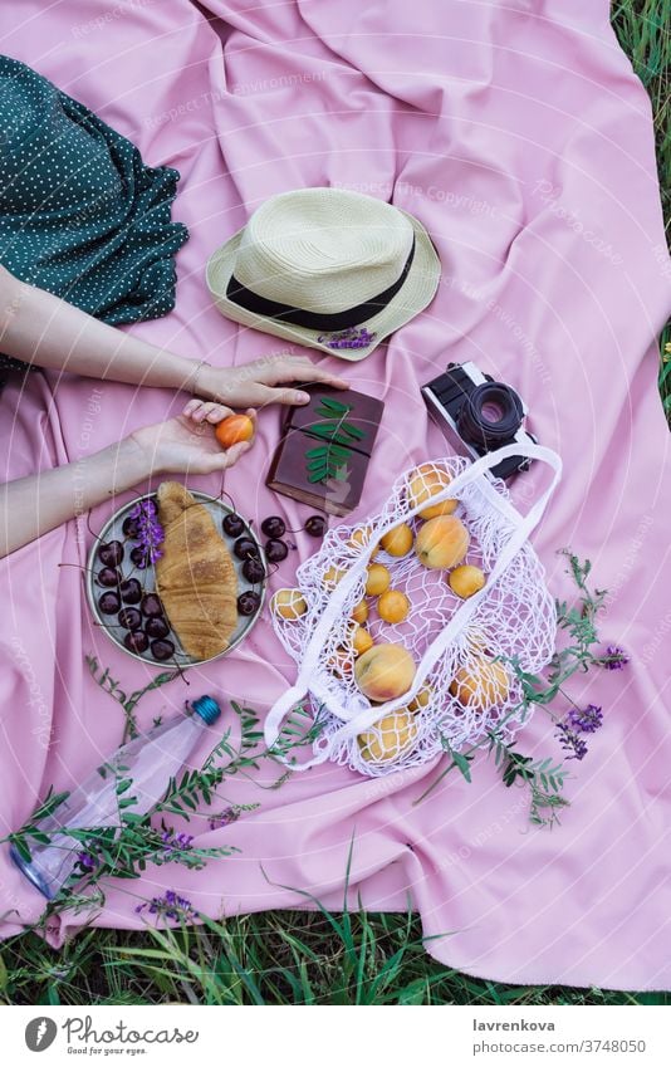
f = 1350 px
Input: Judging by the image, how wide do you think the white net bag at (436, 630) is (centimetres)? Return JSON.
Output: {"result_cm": 28.9}
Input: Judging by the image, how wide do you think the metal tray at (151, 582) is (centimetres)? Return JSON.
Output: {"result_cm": 19.6}
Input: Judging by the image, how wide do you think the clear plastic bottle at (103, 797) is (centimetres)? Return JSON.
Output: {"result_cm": 6.2}
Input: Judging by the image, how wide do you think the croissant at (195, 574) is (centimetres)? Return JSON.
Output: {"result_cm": 8.5}
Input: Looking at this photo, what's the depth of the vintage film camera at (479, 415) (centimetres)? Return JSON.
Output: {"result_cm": 148.8}
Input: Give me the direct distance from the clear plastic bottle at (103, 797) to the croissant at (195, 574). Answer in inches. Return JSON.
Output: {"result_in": 10.4}
